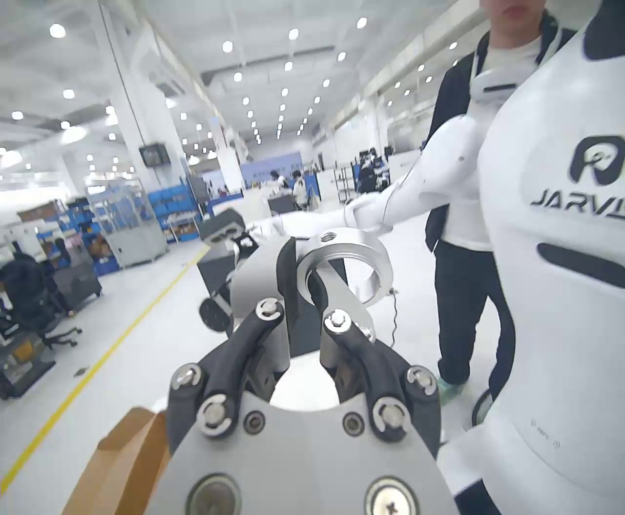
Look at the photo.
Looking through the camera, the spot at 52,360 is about 2.33 m away.
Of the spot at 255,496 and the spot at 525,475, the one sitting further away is the spot at 525,475.
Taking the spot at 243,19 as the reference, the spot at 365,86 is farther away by 2.37 m.
